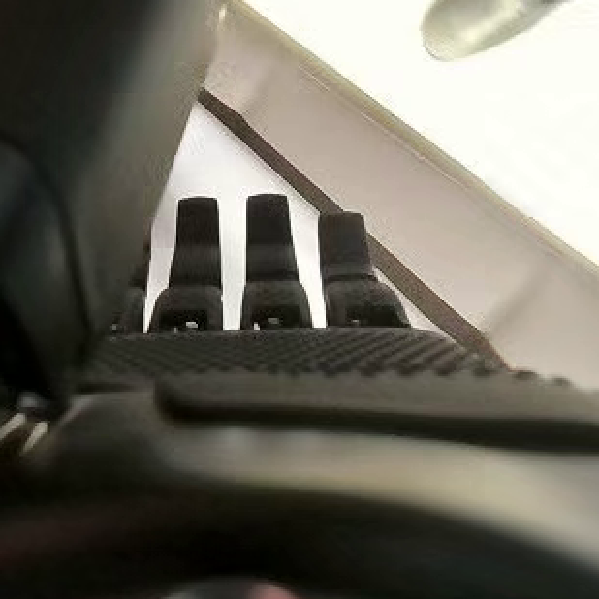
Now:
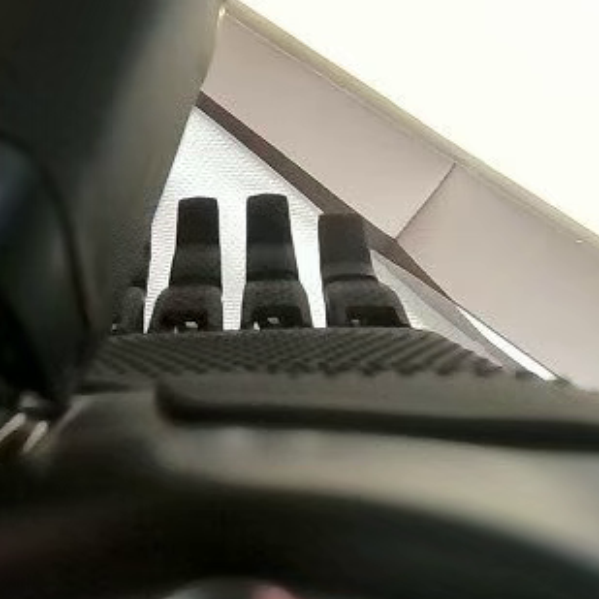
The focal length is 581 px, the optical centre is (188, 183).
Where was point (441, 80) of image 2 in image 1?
[523, 153]
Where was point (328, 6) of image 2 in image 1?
[405, 68]
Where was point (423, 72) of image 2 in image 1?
[504, 144]
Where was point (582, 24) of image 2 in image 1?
out of view
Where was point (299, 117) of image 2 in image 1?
[376, 184]
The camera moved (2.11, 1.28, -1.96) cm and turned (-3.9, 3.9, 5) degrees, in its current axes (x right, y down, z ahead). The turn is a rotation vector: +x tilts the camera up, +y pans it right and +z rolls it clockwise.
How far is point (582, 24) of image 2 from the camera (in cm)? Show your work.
Same point in image 1: out of view, so can't triangulate
Depth ≈ 59.1 cm
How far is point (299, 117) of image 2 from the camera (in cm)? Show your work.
Same point in image 1: (376, 184)
Lens distortion: small
Without the rotation = (376, 184) rotated by (3.9, -3.9, -5) degrees = (331, 130)
Disparity in x = 331 − 299 = 32 px
Pixels from centre = 331 − 188 = 143 px
Depth = (focal length × move right − pixels from centre × move ahead) / disparity = (581 × 2.11 − 143 × (-1.96)) / 32 = (1225.91 − (-280.28)) / 32 = 1506.19 / 32 = 47.1 cm
